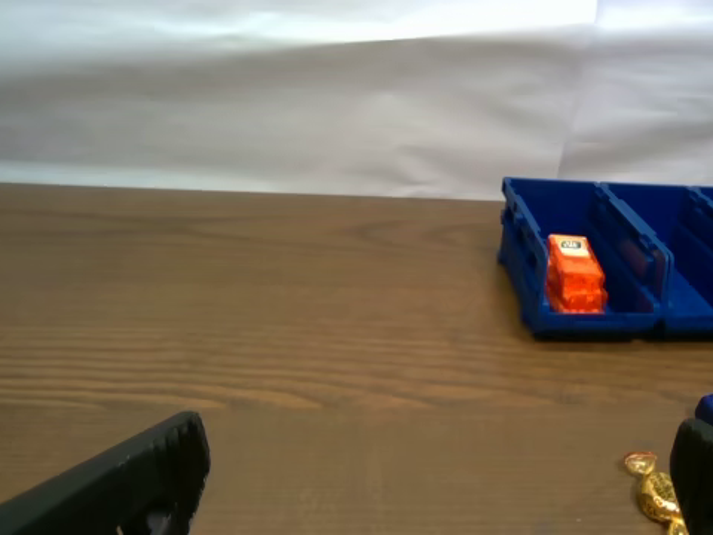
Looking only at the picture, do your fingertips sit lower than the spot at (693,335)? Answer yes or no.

Yes

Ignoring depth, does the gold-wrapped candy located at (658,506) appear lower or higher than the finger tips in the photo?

Lower

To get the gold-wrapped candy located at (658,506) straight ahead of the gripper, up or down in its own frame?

Down

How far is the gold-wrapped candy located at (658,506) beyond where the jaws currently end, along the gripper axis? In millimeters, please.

116 mm

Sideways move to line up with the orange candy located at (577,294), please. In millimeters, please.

106 mm right

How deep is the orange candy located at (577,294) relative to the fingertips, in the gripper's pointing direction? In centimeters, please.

29.0 cm

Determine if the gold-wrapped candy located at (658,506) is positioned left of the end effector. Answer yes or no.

No

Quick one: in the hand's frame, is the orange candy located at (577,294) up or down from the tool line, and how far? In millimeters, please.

127 mm down

